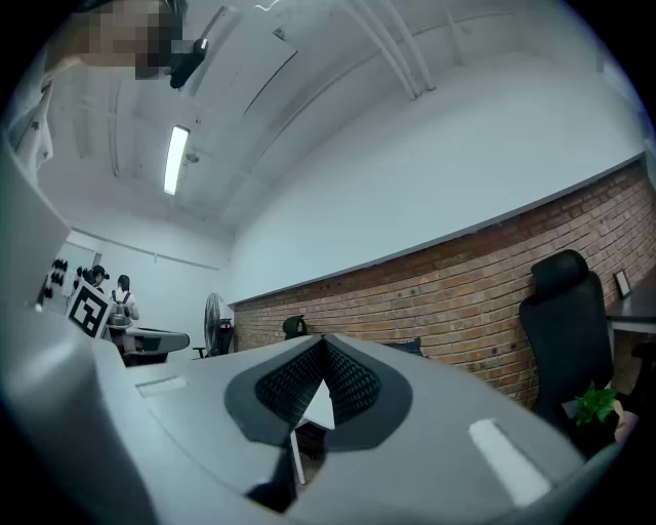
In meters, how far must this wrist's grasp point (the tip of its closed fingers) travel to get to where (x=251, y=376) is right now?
0.060

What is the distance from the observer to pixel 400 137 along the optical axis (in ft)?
3.154

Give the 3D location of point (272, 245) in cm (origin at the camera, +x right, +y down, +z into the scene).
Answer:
(-66.5, -16.8, 179.8)

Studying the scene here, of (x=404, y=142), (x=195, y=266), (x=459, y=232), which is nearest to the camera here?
(x=459, y=232)

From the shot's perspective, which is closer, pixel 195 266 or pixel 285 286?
pixel 285 286

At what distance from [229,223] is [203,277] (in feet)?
4.130

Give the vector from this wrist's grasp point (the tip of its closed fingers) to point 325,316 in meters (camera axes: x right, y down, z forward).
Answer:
(-0.010, 0.416, 1.124)

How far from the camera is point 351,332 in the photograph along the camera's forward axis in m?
1.043

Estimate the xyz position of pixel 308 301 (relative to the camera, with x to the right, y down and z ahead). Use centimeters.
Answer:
(-18.0, 39.4, 140.0)

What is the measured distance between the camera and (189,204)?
7.411 feet

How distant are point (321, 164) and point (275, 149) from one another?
28.88 inches

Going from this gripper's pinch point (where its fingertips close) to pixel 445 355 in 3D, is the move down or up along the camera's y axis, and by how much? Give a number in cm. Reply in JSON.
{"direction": "down", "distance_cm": 46.2}

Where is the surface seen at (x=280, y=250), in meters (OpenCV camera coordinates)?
(-0.515, -0.096, 1.650)

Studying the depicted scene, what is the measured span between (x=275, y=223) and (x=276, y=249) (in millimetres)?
399

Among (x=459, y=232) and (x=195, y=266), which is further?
(x=195, y=266)

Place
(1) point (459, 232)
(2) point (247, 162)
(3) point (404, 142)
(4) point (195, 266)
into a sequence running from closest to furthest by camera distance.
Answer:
1. (1) point (459, 232)
2. (3) point (404, 142)
3. (2) point (247, 162)
4. (4) point (195, 266)

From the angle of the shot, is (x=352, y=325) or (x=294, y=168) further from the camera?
(x=294, y=168)

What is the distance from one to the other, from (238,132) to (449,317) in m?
2.646

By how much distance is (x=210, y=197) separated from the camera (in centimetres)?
225.1

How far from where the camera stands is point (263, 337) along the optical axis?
1.754m

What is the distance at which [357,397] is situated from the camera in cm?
6.4

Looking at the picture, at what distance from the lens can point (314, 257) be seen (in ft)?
4.171

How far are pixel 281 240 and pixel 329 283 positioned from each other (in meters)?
0.782

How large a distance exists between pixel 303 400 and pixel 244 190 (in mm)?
2838

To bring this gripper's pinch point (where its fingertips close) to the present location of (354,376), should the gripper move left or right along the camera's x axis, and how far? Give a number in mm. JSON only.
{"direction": "right", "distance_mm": 21}

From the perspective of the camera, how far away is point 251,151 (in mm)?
1676

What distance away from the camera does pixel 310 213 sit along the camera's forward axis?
145.2cm
